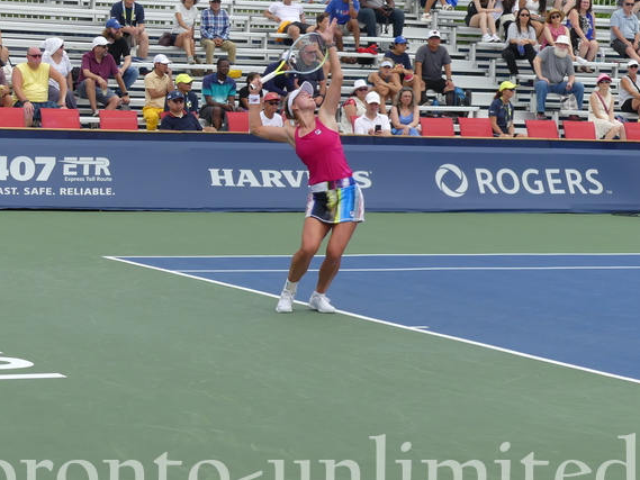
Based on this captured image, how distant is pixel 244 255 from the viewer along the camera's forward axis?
15.3 m

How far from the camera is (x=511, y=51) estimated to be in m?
25.5

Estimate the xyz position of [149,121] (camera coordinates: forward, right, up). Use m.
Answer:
(21.34, -2.67, 1.85)

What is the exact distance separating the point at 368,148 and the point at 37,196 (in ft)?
16.2

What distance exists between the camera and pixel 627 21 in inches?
1081

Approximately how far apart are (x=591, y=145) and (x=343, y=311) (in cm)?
1094

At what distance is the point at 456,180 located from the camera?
20791mm

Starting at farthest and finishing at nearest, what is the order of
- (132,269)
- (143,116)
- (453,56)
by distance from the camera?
1. (453,56)
2. (143,116)
3. (132,269)

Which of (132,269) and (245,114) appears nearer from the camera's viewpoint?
(132,269)

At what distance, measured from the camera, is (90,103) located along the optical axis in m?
22.2

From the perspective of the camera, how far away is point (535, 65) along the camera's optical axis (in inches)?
979

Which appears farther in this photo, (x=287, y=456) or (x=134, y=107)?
(x=134, y=107)

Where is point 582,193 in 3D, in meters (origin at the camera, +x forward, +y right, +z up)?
(21.44, 4.15, 0.73)

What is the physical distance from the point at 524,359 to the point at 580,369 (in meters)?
0.46

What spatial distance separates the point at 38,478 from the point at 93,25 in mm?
19876

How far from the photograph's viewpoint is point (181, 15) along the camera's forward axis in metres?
24.5

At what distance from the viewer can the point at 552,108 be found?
83.9 ft

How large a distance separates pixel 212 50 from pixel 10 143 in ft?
20.7

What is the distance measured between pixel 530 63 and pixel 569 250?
32.5 feet

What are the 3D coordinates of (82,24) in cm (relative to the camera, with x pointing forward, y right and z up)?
(2516, -438, 399)

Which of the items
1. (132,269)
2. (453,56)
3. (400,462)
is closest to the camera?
(400,462)

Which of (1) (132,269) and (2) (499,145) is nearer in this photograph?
(1) (132,269)

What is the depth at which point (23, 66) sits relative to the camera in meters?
20.7
